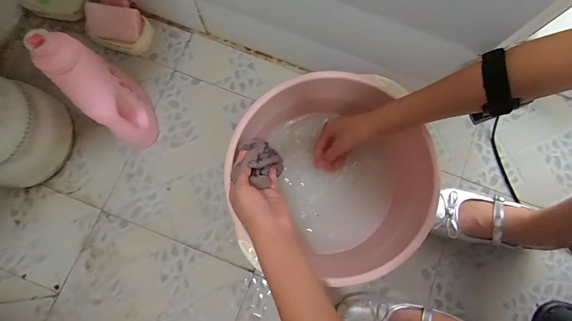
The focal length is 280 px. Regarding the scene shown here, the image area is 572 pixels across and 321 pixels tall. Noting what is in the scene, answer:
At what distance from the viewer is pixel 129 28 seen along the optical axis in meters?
0.558

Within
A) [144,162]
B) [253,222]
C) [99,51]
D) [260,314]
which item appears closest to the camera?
[253,222]

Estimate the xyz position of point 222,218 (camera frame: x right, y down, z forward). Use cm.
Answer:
(-11.3, 10.3, 50.3)

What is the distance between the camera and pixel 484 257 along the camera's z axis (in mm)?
504

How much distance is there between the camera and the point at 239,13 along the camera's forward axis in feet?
1.570

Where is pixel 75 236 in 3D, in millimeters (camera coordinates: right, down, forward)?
(-372, 135, 501)

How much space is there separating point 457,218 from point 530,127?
26.9 cm

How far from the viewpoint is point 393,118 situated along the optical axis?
0.387m

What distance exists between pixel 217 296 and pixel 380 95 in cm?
42.9

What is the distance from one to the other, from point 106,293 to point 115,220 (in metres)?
0.122

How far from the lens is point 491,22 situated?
0.321 m

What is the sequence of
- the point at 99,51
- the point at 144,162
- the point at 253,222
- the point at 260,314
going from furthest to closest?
the point at 99,51
the point at 144,162
the point at 260,314
the point at 253,222

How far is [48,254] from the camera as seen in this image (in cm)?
49.6

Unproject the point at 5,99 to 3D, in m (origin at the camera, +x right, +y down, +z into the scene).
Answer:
(-0.414, -0.090, 0.418)

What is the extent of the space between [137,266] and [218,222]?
0.519 feet

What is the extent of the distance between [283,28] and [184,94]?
0.762 ft

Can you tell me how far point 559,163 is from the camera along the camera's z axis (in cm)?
54.5

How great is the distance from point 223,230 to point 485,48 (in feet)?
1.541

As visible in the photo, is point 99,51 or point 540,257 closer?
point 540,257

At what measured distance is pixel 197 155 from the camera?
539 millimetres

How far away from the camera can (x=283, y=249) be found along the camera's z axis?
312 mm

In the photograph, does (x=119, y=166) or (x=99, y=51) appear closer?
(x=119, y=166)
